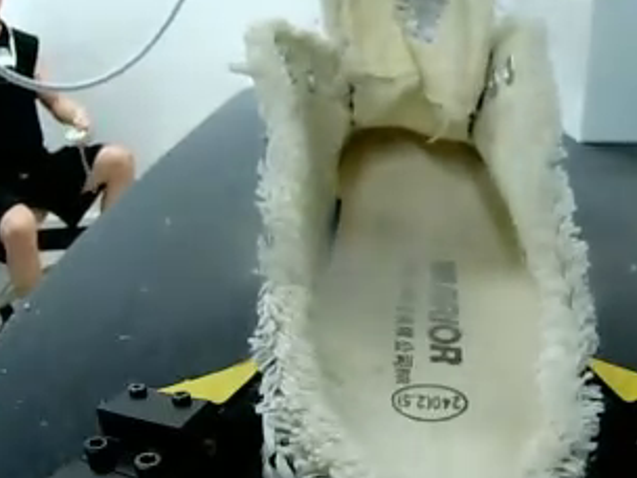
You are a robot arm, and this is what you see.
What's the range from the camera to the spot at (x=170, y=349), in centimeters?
15.5

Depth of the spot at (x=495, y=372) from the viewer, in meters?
0.100

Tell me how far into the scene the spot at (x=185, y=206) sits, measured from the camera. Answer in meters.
0.270

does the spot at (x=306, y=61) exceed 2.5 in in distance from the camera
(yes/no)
Yes.

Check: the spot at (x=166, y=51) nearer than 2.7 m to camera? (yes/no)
Yes.

